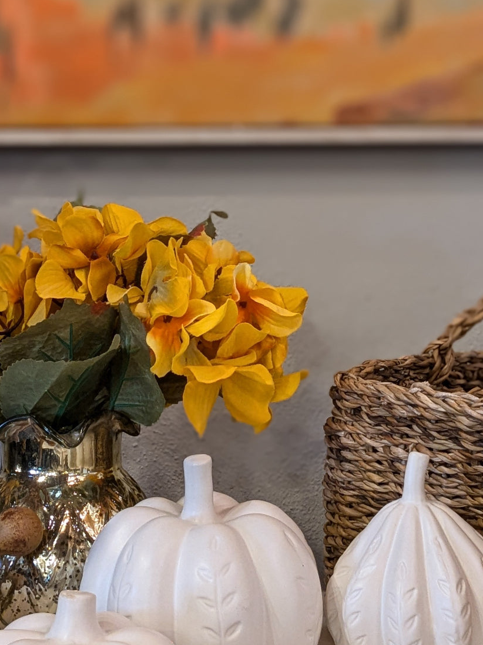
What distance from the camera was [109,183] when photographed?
0.99m

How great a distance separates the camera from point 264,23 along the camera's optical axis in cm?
97

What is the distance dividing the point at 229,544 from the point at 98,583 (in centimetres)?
11

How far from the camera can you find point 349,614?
0.66 metres

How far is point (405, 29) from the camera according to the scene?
0.98m

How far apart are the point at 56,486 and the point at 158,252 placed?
210 millimetres

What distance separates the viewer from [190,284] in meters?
0.71

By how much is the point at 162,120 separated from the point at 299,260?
0.21 meters

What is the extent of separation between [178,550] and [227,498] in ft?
0.35

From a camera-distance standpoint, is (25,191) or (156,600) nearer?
(156,600)

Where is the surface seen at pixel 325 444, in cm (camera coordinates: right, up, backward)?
(8, -12, -89)

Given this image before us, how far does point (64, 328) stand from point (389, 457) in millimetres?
279

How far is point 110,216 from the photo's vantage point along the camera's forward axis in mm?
749

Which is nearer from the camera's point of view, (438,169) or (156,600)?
(156,600)

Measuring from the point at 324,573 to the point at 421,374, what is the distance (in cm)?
24

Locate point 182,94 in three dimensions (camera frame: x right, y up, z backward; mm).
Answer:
(-62, 237, -966)

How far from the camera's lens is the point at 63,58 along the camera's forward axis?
0.95 metres

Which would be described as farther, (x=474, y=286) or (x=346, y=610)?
(x=474, y=286)

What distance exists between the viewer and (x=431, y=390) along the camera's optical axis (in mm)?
718

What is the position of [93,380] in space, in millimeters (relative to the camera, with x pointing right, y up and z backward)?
(-115, -45, -717)

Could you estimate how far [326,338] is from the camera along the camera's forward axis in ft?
3.34
